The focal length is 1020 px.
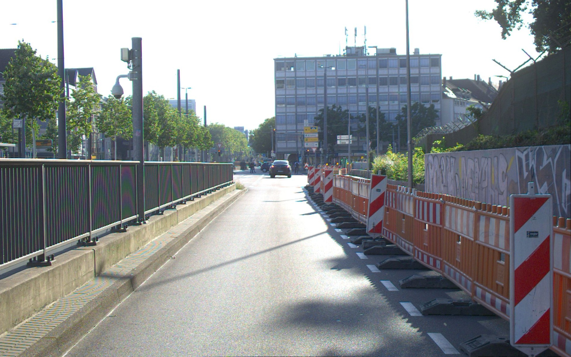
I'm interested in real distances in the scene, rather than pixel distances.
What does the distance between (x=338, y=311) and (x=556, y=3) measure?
33.9 m

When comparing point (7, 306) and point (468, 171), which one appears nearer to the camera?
point (7, 306)

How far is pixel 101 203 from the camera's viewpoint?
1269 cm

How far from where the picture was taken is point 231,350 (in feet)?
27.1

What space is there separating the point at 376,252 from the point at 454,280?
4.45 m

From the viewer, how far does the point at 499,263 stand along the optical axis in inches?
373

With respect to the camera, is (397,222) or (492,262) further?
(397,222)

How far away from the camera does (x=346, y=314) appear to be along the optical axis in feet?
33.0

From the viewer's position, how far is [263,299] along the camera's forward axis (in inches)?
441

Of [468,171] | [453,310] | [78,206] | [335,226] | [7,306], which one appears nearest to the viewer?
[7,306]

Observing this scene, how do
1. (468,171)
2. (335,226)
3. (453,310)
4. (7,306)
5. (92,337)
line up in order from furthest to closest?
1. (468,171)
2. (335,226)
3. (453,310)
4. (92,337)
5. (7,306)

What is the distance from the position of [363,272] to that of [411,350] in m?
5.70

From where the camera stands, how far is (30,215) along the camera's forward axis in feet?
30.0

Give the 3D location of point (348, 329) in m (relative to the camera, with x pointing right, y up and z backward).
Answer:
(0.59, -1.40, -9.28)

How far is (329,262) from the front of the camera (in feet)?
50.0

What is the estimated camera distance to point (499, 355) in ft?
24.7

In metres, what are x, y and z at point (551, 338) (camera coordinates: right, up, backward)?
(1.82, -1.10, -6.93)

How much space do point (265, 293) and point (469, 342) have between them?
346 cm

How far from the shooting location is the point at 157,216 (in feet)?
59.0

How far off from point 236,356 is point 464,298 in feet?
14.2

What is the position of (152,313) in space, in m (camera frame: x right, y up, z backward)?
(-1.30, -1.35, -10.07)

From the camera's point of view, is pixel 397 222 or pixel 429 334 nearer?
pixel 429 334

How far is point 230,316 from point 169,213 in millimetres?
9610
